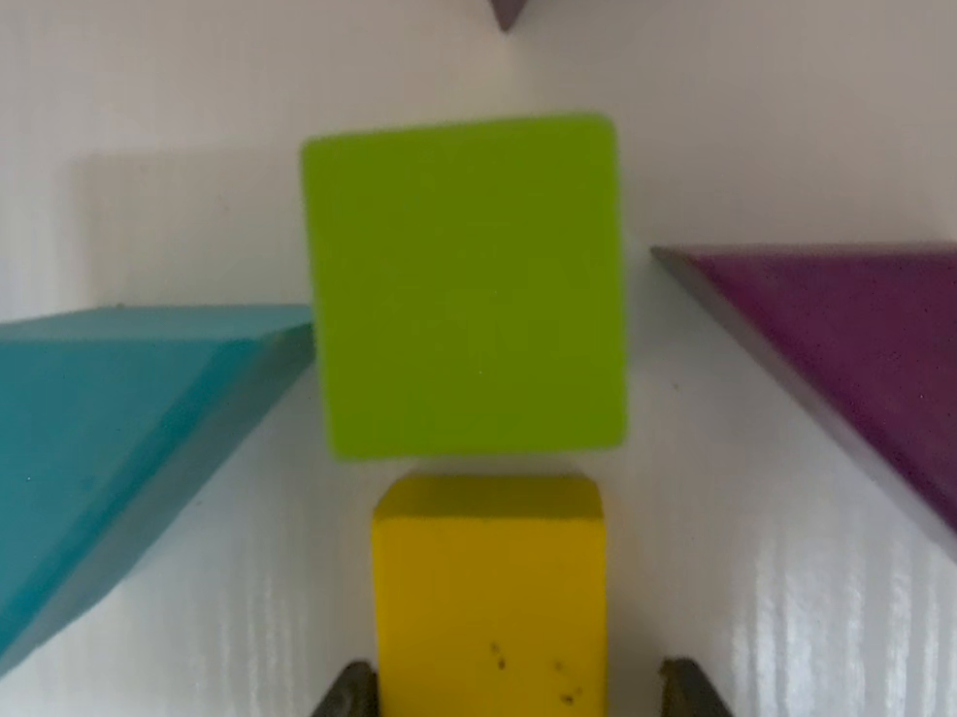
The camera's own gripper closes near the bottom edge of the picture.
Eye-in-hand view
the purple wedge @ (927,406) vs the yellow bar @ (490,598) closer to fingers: The yellow bar.
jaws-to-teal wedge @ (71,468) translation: Left 5.0 centimeters, up 4.3 centimeters, back 0.5 centimeters.
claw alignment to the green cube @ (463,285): Left 0.6 centimeters, up 6.2 centimeters.
